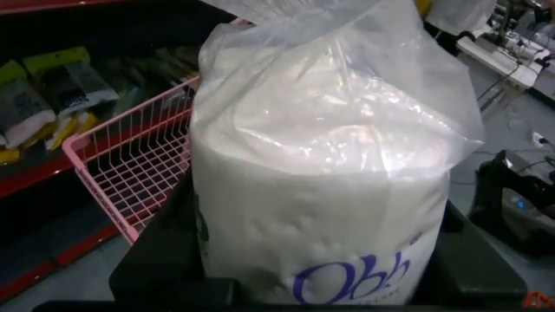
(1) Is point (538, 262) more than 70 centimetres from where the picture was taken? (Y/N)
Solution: Y
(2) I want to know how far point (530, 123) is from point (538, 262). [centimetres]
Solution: about 127.5 centimetres
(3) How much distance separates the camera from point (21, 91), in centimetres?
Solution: about 74.1 centimetres
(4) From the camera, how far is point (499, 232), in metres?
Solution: about 1.438 metres
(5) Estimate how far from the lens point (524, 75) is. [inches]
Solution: about 50.4 inches
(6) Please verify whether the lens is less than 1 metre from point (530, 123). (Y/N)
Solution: N
